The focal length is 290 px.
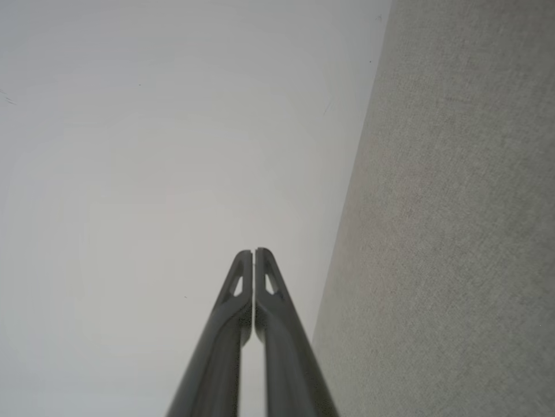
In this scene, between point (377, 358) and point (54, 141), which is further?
point (54, 141)

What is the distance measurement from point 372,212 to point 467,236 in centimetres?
14.3

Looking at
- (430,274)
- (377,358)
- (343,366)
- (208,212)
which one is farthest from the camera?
(208,212)

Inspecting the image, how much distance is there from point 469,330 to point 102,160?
55.8 cm

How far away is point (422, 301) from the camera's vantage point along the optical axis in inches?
9.12

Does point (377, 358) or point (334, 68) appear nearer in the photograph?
point (377, 358)

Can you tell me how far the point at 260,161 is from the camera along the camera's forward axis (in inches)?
21.02

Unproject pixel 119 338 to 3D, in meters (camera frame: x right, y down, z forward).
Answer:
(-0.381, 0.314, 0.648)

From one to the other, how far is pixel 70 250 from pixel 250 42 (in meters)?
0.531

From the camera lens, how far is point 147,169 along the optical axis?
509 mm

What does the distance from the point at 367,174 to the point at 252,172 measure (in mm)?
244

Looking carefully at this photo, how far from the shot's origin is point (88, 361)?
660mm

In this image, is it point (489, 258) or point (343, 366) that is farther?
point (343, 366)

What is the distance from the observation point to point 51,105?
1.443 ft

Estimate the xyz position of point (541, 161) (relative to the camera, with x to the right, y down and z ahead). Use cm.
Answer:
(12.6, -2.2, 14.5)

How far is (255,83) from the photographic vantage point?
48.1 cm

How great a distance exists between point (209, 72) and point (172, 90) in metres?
0.070

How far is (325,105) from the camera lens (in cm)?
51.2

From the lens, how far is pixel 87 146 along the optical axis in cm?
47.5

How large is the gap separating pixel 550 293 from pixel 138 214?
0.568m

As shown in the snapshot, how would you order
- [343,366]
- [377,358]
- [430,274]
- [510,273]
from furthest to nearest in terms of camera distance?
[343,366], [377,358], [430,274], [510,273]

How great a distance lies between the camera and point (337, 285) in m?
0.463

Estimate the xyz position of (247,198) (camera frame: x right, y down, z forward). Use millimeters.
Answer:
(-60, -20, 560)
